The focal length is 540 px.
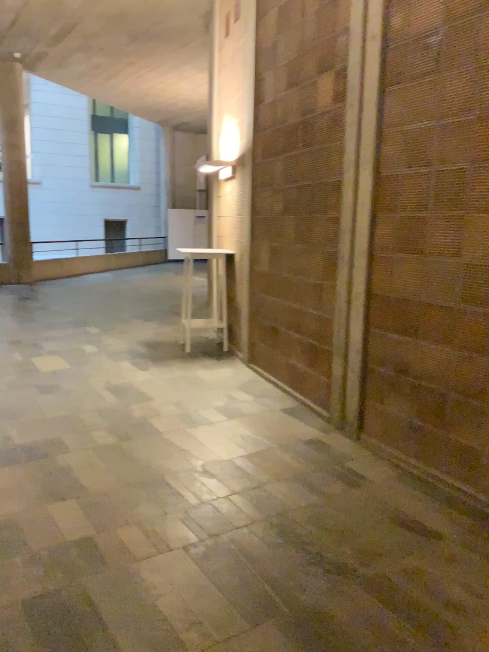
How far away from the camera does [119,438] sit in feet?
12.3

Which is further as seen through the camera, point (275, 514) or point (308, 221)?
point (308, 221)

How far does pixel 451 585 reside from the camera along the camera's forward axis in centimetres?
231

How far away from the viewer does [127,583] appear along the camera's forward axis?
226 cm

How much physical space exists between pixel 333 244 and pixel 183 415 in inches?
68.0

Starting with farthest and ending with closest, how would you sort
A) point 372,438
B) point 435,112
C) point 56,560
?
point 372,438 → point 435,112 → point 56,560

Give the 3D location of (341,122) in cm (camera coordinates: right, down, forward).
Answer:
(67, -141, 379)

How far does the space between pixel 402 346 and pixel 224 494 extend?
1.42 metres

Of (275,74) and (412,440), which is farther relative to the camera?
(275,74)

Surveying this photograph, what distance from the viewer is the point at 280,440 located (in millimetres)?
3811

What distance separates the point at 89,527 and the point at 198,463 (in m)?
0.88

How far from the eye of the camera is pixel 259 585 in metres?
2.26

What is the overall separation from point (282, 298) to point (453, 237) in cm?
202

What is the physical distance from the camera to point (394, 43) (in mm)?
3283

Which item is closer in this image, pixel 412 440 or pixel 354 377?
pixel 412 440

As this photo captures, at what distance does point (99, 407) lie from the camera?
4.32 meters

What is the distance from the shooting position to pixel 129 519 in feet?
8.97

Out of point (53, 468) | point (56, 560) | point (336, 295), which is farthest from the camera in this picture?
point (336, 295)

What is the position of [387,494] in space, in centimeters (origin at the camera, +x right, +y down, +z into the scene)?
(80, 96, 308)

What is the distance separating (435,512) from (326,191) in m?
2.33

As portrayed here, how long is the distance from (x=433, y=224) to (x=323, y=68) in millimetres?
1663

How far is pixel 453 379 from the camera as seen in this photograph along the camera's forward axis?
308 cm

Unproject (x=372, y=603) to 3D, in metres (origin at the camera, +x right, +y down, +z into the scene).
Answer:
(0.50, 1.12, 2.17)
